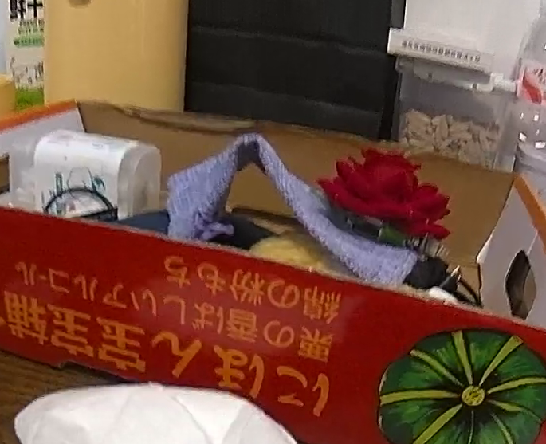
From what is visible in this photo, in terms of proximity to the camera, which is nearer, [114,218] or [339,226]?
[339,226]

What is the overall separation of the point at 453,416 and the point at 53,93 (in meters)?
0.475

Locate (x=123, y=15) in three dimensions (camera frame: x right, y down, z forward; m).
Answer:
(-0.124, -0.188, 0.495)

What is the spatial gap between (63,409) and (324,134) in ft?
0.964

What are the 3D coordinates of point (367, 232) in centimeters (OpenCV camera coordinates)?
(3.9, 0.4, 24.7)

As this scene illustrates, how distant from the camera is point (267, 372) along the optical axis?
0.197 metres

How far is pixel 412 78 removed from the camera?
1.816ft

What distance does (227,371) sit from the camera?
201mm

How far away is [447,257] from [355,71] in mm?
250

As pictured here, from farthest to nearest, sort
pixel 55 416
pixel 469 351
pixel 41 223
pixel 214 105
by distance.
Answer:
pixel 214 105 > pixel 41 223 > pixel 469 351 > pixel 55 416

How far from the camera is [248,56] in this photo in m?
0.611

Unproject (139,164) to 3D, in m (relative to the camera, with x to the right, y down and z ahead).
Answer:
(-0.072, -0.032, 0.319)

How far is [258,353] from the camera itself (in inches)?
7.68

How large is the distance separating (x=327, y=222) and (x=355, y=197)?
31 millimetres

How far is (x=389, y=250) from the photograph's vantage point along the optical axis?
23.6 cm

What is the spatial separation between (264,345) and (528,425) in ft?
0.309

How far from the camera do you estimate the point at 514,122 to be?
0.595 m

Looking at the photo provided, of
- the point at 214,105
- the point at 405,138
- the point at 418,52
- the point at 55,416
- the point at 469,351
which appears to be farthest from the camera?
the point at 214,105

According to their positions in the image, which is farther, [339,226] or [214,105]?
[214,105]

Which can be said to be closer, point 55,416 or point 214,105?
point 55,416

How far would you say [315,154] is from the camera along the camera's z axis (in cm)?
40.0

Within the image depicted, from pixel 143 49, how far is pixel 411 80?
0.824 feet

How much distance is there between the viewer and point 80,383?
219mm
